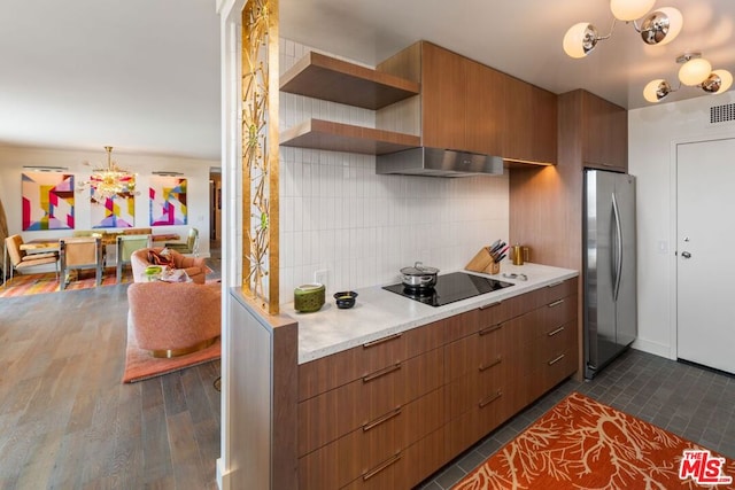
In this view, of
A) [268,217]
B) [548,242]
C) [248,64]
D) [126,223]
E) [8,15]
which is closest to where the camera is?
[268,217]

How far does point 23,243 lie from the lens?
6129mm

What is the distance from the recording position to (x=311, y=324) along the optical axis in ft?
5.06

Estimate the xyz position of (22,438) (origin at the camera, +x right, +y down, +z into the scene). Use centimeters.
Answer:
(-214, 120, 206)

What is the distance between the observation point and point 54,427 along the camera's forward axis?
7.16ft

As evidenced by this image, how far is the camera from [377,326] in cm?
150

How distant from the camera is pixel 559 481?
175cm

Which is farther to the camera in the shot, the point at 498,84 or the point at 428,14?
the point at 498,84

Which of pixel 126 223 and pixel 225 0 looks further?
pixel 126 223

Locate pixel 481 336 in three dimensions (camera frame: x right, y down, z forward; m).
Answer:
(0.67, 0.54, 1.96)

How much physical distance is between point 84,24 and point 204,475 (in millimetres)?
2719

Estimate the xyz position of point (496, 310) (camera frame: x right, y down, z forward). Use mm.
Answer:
(794, 402, 2049)

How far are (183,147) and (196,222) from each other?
242 centimetres

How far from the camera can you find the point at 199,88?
3.17m

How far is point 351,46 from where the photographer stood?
6.56ft

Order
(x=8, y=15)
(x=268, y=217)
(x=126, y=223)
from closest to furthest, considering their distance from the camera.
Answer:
(x=268, y=217) → (x=8, y=15) → (x=126, y=223)

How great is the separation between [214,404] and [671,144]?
4.55 metres

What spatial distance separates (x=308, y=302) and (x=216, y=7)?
1.67 metres

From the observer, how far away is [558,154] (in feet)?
9.47

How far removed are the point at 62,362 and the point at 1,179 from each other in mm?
5606

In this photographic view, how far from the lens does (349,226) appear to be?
6.98ft

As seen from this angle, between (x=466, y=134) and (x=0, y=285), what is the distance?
798 centimetres

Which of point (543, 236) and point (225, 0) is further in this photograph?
point (543, 236)
